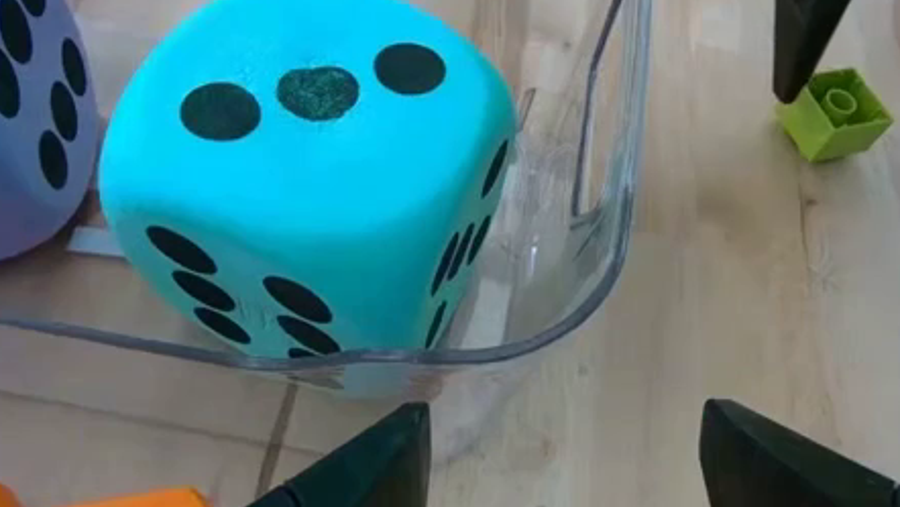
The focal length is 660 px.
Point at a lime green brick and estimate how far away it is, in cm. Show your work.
Position in the image: (835, 121)
Edges: (798, 146), (869, 89)
Size in the image = sqrt((869 - 798)^2 + (146 - 89)^2) = 91 px
Physical size ≈ 3.8 cm
Depth = focal length * physical size / size in the image = 660 * 3.8 / 91 = 27.6 cm
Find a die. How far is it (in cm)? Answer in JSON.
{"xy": [306, 159], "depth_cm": 13.8}
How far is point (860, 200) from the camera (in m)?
0.27
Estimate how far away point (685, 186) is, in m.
0.26
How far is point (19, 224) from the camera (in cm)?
19.7
